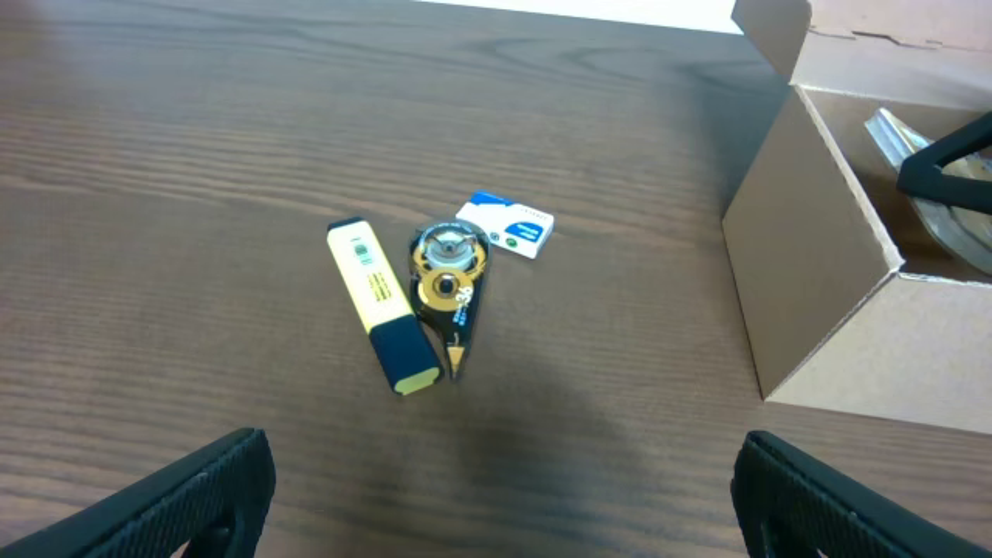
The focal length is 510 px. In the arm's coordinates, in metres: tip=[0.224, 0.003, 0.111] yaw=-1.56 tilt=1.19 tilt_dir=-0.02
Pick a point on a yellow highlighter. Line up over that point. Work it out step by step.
Yellow highlighter: at (397, 338)
Where the gripper would land: below the image
Gap right in the image ≈ -0.039 m
Gap up in the image ≈ 0.101 m
Image right, in the arm's axes = (cos(yaw), sin(yaw)) = (cos(-1.56), sin(-1.56)) = (0.011, -1.000)
Image up, in the arm's axes = (-sin(yaw), cos(yaw)) = (1.000, 0.011)
Move = gap right × image right + gap up × image up = -0.039 × (0.011, -1.000) + 0.101 × (1.000, 0.011) = (0.101, 0.040) m
Target = tip + move = (0.224, 0.003) + (0.101, 0.040) = (0.325, 0.043) m
Distance to move = √(0.101² + 0.040²) = 0.109 m
Already lined up (within 0.02 m)? 0.109 ≥ 0.02, so no
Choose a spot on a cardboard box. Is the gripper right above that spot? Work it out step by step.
Cardboard box: at (865, 307)
Where the gripper would land: below the image
Gap right in the image ≈ 0.145 m
Gap up in the image ≈ 0.082 m
Image right, in the arm's axes = (cos(yaw), sin(yaw)) = (cos(-1.56), sin(-1.56)) = (0.011, -1.000)
Image up, in the arm's axes = (-sin(yaw), cos(yaw)) = (1.000, 0.011)
Move = gap right × image right + gap up × image up = 0.145 × (0.011, -1.000) + 0.082 × (1.000, 0.011) = (0.084, -0.144) m
Target = tip + move = (0.224, 0.003) + (0.084, -0.144) = (0.308, -0.141) m
Distance to move = √(0.084² + (-0.144)²) = 0.167 m
Lined up (within 0.02 m)? 0.167 ≥ 0.02, so no
